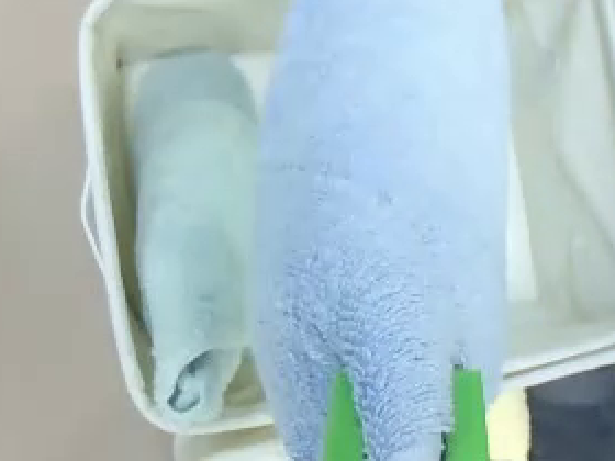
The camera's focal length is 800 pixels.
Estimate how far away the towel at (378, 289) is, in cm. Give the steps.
Physical size: about 5.3 cm
Edges: (255, 287), (503, 292)
Size in pixels = sqrt((503 - 255)^2 + (292 - 287)^2) = 248 px
Depth = focal length * physical size / size in pixels = 800 * 5.3 / 248 = 17.1 cm
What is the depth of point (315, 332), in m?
0.153
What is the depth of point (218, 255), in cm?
36.7
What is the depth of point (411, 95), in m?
0.173
